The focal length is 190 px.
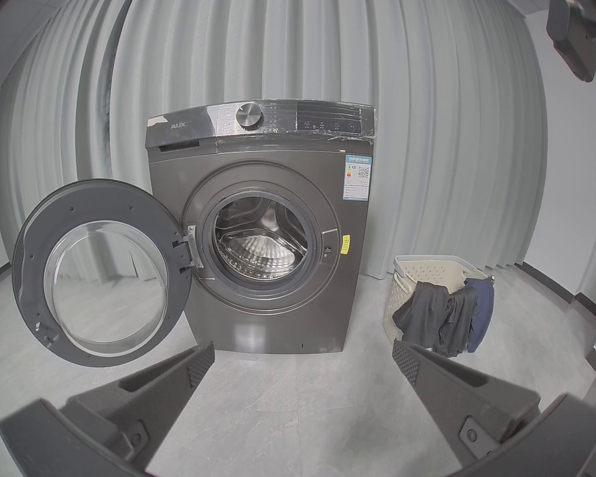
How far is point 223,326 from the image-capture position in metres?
0.610

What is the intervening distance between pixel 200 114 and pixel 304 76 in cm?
72.4

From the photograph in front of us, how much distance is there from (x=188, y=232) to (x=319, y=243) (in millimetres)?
371

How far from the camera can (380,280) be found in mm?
1194

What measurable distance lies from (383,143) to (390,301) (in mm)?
829

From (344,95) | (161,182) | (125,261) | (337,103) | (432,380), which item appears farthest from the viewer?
(125,261)

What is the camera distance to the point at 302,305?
1.893 ft

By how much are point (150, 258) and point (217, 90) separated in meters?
0.915

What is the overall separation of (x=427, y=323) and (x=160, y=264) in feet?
2.570

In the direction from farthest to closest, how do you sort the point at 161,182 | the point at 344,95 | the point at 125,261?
1. the point at 125,261
2. the point at 344,95
3. the point at 161,182

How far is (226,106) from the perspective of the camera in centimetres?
38.5

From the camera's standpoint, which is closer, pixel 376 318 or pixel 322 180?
pixel 322 180

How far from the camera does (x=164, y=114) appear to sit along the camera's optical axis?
0.382 m

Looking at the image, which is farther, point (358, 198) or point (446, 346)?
point (446, 346)

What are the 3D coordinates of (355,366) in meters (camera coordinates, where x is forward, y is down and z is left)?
(0.622, 0.489, -0.222)

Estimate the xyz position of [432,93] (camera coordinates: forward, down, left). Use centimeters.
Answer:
(77.4, -82.8, -74.8)

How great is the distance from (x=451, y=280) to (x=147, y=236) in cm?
116.9

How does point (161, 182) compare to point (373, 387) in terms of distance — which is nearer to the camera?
point (161, 182)

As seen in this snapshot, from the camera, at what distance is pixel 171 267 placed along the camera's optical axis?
1.438 ft

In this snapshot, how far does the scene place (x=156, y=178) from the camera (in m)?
0.438

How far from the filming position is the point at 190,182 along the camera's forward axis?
1.464 feet

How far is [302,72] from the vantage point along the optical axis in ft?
2.612

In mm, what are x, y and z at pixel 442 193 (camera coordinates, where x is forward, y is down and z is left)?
(1013, -292, -905)
